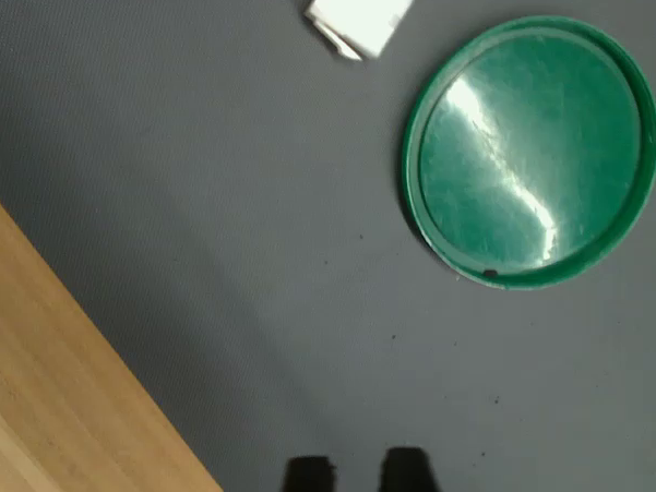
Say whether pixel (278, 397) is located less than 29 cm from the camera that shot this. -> yes
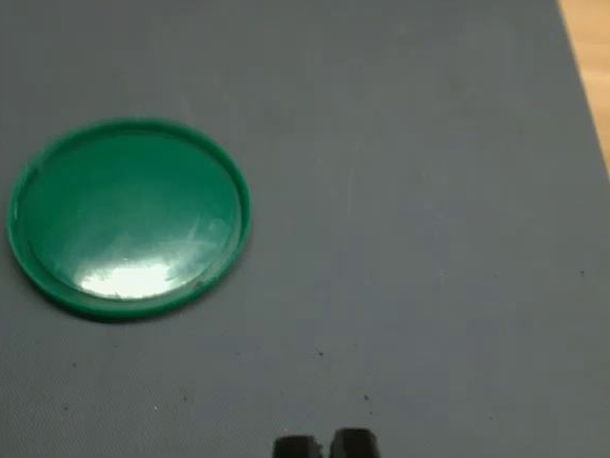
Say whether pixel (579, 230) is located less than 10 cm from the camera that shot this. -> no
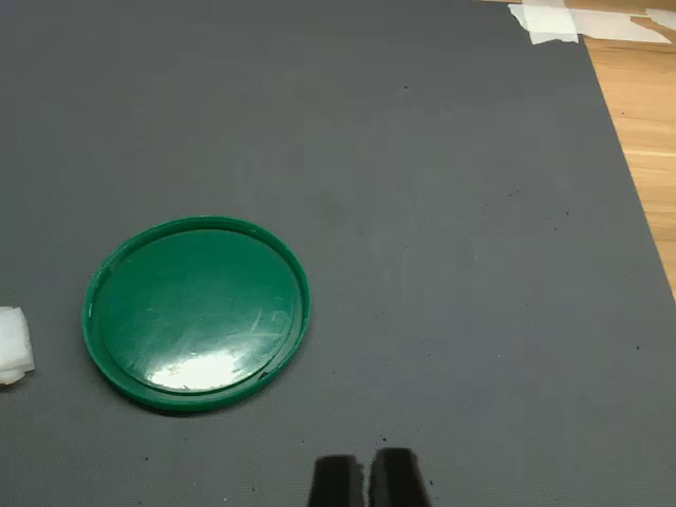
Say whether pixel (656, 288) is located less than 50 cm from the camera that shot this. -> yes
